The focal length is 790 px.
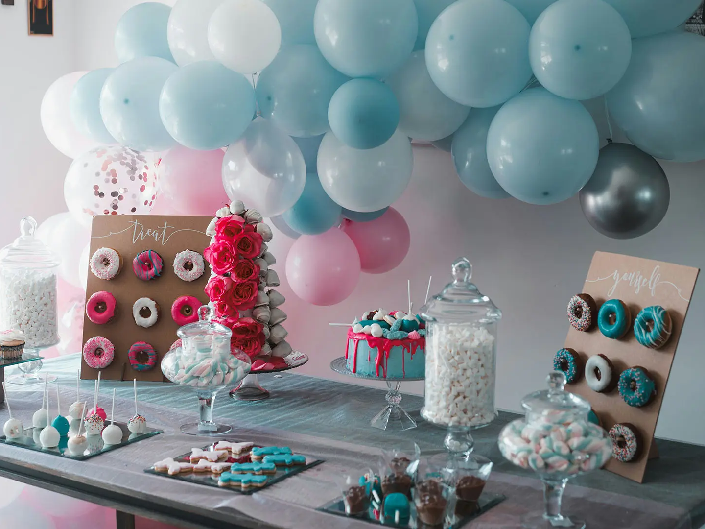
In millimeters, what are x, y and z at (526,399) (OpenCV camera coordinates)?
(290, 225, 1308)

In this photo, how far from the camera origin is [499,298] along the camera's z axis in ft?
8.02

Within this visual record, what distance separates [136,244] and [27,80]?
4.08 ft

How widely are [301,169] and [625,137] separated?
34.3 inches

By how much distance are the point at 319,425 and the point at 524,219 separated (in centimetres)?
95

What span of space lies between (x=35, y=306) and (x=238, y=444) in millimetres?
836

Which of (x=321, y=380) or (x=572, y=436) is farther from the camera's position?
(x=321, y=380)

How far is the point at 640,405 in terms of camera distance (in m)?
1.51

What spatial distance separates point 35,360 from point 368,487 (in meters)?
1.15

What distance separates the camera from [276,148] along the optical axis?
79.4 inches

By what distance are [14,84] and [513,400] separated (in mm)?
2180

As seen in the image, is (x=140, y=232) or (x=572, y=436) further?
(x=140, y=232)

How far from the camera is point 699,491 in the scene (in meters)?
1.45

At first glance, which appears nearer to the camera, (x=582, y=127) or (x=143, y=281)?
(x=582, y=127)

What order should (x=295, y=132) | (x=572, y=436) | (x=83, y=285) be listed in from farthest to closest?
(x=83, y=285)
(x=295, y=132)
(x=572, y=436)

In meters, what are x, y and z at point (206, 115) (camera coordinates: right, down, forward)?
(-0.35, -0.36, 1.92)

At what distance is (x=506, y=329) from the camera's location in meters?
2.44

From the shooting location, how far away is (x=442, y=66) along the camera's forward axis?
1.74m

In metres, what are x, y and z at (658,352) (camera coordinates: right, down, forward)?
(0.59, 0.17, 1.52)

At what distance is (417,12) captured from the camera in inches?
76.2

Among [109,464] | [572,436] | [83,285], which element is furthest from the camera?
[83,285]

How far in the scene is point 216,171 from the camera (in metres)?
2.30

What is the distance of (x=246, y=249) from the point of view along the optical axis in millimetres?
1943
